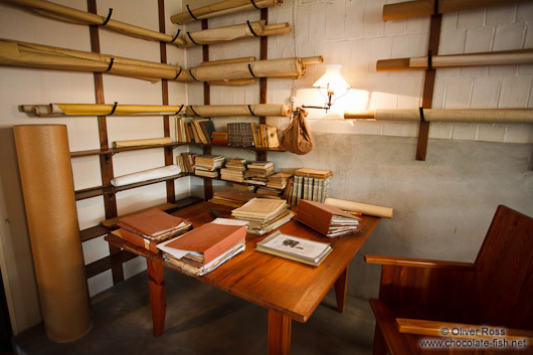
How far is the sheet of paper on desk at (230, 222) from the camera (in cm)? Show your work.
Opposite edges: (213, 220), (248, 223)
Physical span ≈ 25.0 cm
Span in pixels = √((248 − 213)² + (223 − 220)²) = 35 px
Focal length ≈ 300 px
Depth = focal length × physical span / span in pixels = 300 × 25.0 / 35 = 214.3 cm
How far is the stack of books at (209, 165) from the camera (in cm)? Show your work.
Opposite edges: (193, 166), (223, 166)
Physical span ≈ 32.7 cm
Span in pixels = 223 − 193 = 30 px
Depth = focal length × physical span / span in pixels = 300 × 32.7 / 30 = 327.0 cm
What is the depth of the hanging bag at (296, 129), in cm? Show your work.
Opposite edges: (298, 107), (298, 155)
Physical span ≈ 39.3 cm
Span in pixels = 155 − 107 = 48 px
Depth = focal length × physical span / span in pixels = 300 × 39.3 / 48 = 245.6 cm
